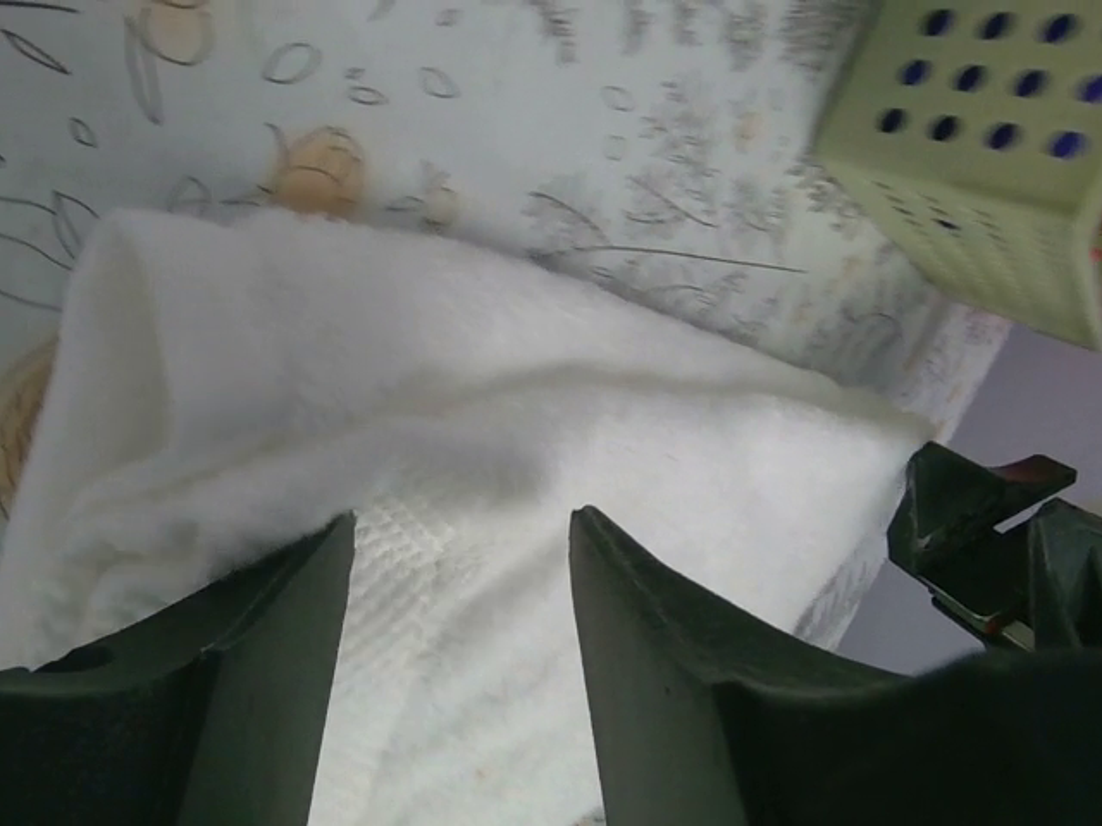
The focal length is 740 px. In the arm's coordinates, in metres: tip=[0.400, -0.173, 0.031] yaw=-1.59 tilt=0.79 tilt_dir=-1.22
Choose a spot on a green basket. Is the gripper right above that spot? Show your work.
Green basket: at (977, 147)
Spot straight below the gripper: (428, 494)
Gap right in the picture ≈ 0.185 m
Gap up in the picture ≈ 0.045 m
Picture right, in the arm's axes = (cos(yaw), sin(yaw)) = (cos(-1.59), sin(-1.59)) = (-0.019, -1.000)
Picture up, in the arm's axes = (-sin(yaw), cos(yaw)) = (1.000, -0.019)
Move = gap right × picture right + gap up × picture up = 0.185 × (-0.019, -1.000) + 0.045 × (1.000, -0.019) = (0.041, -0.186) m
Target = tip + move = (0.400, -0.173) + (0.041, -0.186) = (0.441, -0.359) m
Length of the move = √(0.041² + (-0.186)²) = 0.190 m
Lined up (within 0.02 m)? 0.190 ≥ 0.02, so no
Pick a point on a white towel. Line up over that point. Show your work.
White towel: at (319, 369)
Spot straight below the gripper: (428, 494)
Gap right in the picture ≈ -0.014 m
Gap up in the picture ≈ 0.030 m
Picture right, in the arm's axes = (cos(yaw), sin(yaw)) = (cos(-1.59), sin(-1.59)) = (-0.019, -1.000)
Picture up, in the arm's axes = (-sin(yaw), cos(yaw)) = (1.000, -0.019)
Move = gap right × picture right + gap up × picture up = -0.014 × (-0.019, -1.000) + 0.030 × (1.000, -0.019) = (0.030, 0.013) m
Target = tip + move = (0.400, -0.173) + (0.030, 0.013) = (0.430, -0.160) m
Length of the move = √(0.030² + 0.013²) = 0.033 m
Lined up to begin with (within 0.02 m)? 0.033 ≥ 0.02, so no
